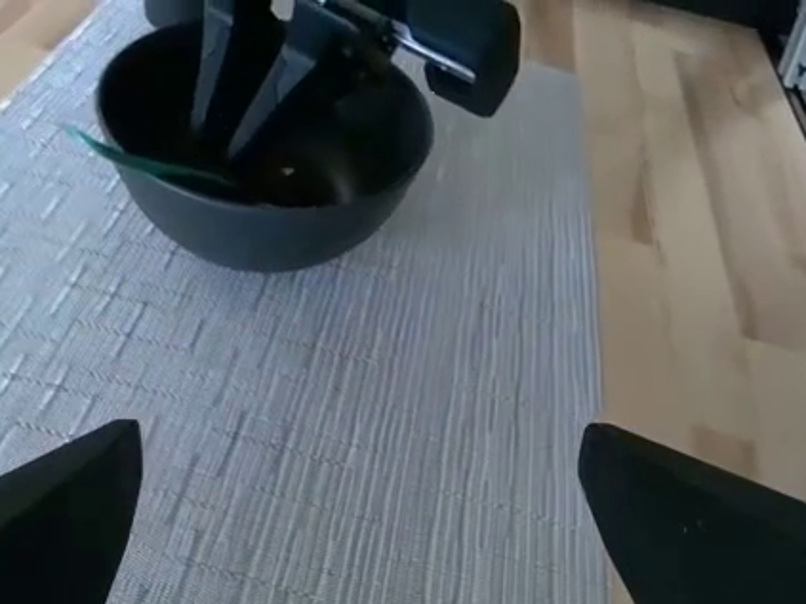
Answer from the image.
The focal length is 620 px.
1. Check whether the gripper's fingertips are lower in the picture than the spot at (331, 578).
No.
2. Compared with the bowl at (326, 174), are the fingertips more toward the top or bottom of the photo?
Bottom.
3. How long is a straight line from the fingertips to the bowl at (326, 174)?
~260 mm.
